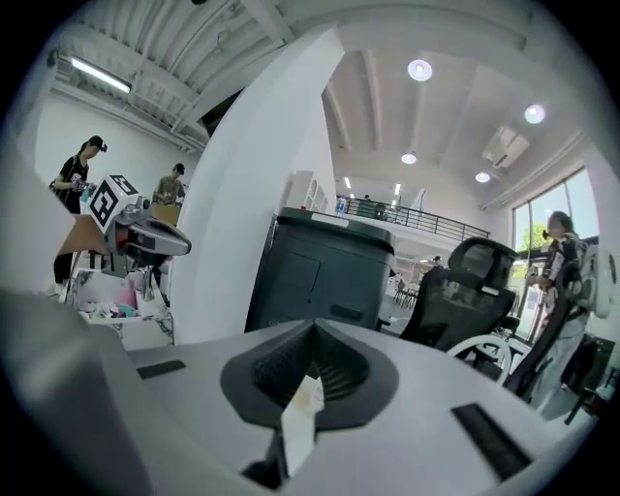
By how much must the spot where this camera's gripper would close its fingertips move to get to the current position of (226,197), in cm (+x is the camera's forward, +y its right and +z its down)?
(24.9, -22.9, -19.1)

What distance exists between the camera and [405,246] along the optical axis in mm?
5162

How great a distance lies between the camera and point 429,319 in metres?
0.47

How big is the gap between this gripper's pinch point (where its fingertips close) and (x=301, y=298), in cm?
46.1

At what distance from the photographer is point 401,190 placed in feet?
17.17

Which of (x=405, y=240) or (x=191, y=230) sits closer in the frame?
(x=191, y=230)

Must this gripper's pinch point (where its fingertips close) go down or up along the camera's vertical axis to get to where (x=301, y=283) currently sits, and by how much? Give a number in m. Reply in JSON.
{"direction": "down", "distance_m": 0.084}

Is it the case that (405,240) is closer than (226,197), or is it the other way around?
(226,197)

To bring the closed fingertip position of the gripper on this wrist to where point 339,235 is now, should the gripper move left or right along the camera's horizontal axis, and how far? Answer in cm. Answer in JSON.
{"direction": "right", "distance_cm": 10.5}

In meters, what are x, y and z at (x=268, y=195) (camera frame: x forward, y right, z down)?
(0.503, -0.158, -0.190)

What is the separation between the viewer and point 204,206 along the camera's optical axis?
0.34 m

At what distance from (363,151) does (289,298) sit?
21.272 feet

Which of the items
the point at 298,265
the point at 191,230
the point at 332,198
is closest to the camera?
the point at 191,230

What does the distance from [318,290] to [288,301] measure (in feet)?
0.44

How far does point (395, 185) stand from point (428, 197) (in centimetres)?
140.2

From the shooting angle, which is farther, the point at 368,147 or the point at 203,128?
the point at 368,147

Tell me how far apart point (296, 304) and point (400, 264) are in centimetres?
613.7

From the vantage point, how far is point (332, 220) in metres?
0.47

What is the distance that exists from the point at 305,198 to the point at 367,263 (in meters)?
1.56

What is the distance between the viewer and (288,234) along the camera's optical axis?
1.931 feet

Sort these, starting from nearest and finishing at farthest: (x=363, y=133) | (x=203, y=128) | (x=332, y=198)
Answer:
(x=203, y=128)
(x=332, y=198)
(x=363, y=133)

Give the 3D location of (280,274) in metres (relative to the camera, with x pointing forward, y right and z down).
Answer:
(0.581, -0.130, 0.110)

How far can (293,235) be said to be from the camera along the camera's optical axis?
581mm

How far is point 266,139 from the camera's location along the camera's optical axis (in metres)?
0.40

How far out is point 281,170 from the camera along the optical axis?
51.9 centimetres

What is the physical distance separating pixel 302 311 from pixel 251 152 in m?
0.57

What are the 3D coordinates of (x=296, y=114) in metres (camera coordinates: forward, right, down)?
(0.473, -0.063, -0.541)
